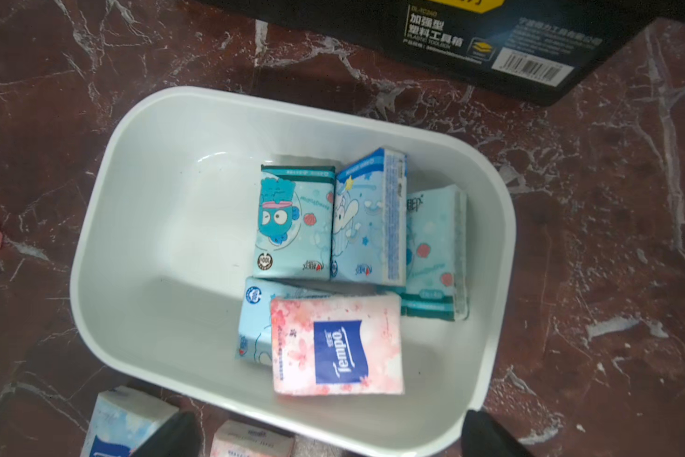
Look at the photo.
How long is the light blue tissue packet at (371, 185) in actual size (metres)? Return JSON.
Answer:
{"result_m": 0.070}
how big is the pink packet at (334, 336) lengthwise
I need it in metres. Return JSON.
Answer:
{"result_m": 0.071}
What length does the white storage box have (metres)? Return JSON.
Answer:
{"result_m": 0.245}
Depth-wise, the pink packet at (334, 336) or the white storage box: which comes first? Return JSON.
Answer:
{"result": "pink packet"}
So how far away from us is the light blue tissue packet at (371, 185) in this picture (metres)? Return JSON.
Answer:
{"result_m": 0.184}
